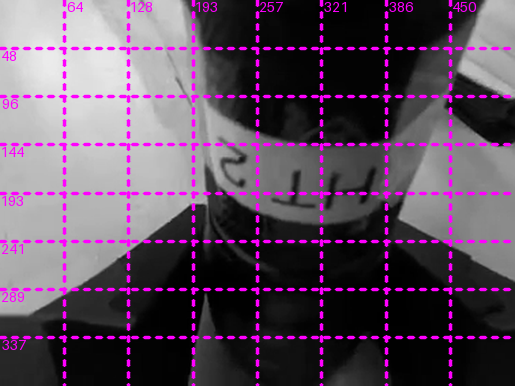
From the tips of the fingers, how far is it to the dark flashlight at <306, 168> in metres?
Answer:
Around 0.06 meters to the dark flashlight at <306, 168>.
